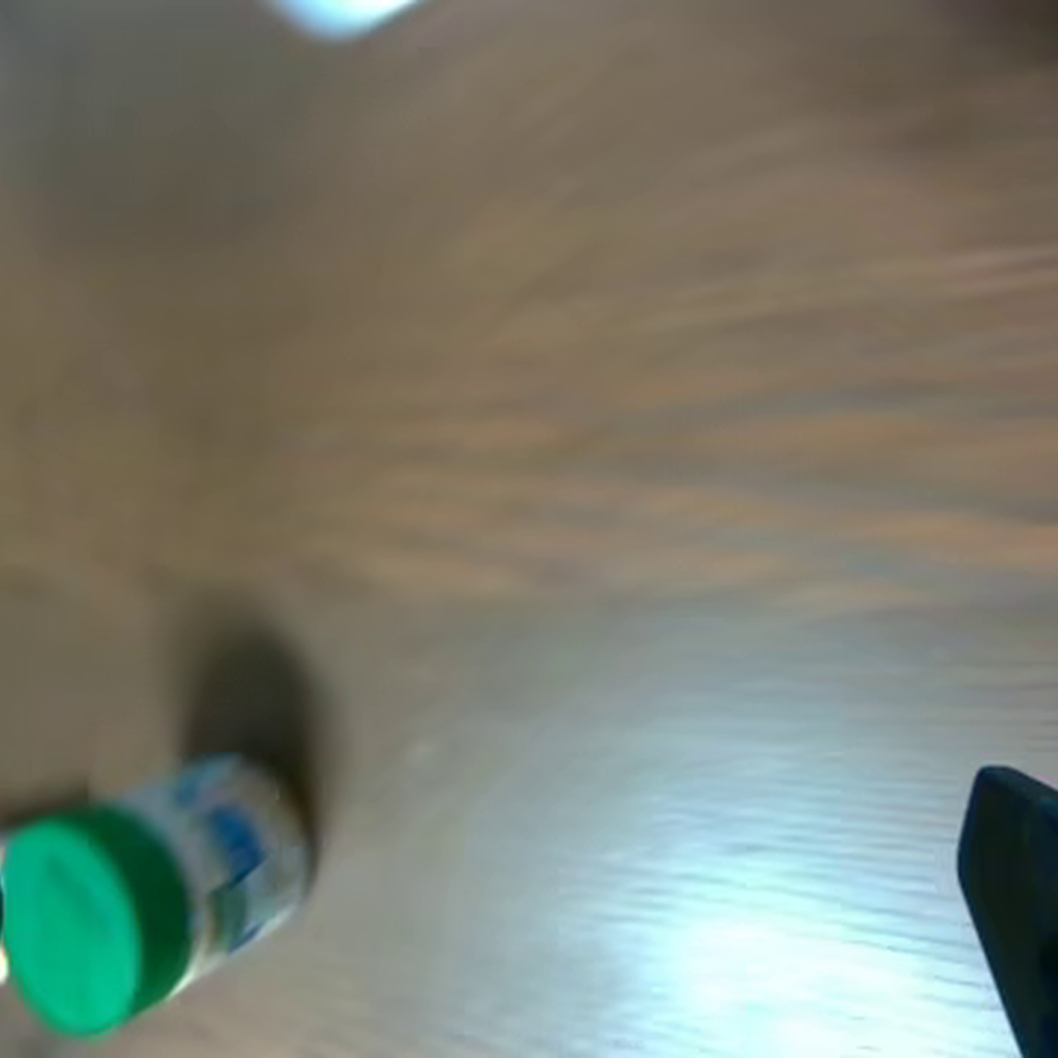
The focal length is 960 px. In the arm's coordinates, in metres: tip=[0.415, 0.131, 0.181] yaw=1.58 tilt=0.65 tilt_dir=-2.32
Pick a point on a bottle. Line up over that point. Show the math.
Bottle: pixel (154, 880)
Where the gripper would land: (794, 653)
Gap right in the image ≈ -0.173 m
Gap up in the image ≈ -0.072 m
Image right, in the arm's axes = (cos(yaw), sin(yaw)) = (cos(1.58), sin(1.58)) = (-0.009, 1.000)
Image up, in the arm's axes = (-sin(yaw), cos(yaw)) = (-1.000, -0.009)
Move = gap right · image right + gap up · image up = -0.173 · (-0.009, 1.000) + (-0.072) · (-1.000, -0.009) = (0.074, -0.172) m
New position = tip + move = (0.415, 0.131) + (0.074, -0.172) = (0.489, -0.041) m
Length of the move = √(0.074² + (-0.172)²) = 0.187 m
Already lined up (within 0.02 m)? 0.187 ≥ 0.02, so no
